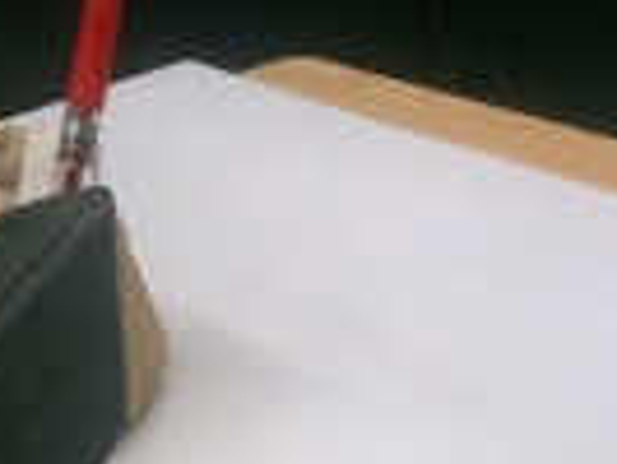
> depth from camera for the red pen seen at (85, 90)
The distance between the lens and the red pen seen at (85, 90) is 32.8cm.
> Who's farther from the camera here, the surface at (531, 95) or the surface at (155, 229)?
Given the surface at (531, 95) and the surface at (155, 229), the farther one from the lens is the surface at (531, 95).
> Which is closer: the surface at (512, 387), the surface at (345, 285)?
In the comparison between the surface at (512, 387) and the surface at (345, 285), the closer to the camera is the surface at (512, 387).
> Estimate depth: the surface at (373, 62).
The depth at the surface at (373, 62) is 159.0cm.
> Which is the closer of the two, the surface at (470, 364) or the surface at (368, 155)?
In the depth comparison of the surface at (470, 364) and the surface at (368, 155), the closer one is the surface at (470, 364).
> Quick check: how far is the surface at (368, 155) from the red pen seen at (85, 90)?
Straight-line distance, the surface at (368, 155) to the red pen seen at (85, 90): 26.2cm.
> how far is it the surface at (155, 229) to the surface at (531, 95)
The Euclidean distance from the surface at (155, 229) to the surface at (531, 95) measures 127.9cm.
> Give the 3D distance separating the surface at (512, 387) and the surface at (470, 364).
distance from the surface at (512, 387) to the surface at (470, 364) is roughly 2.2cm
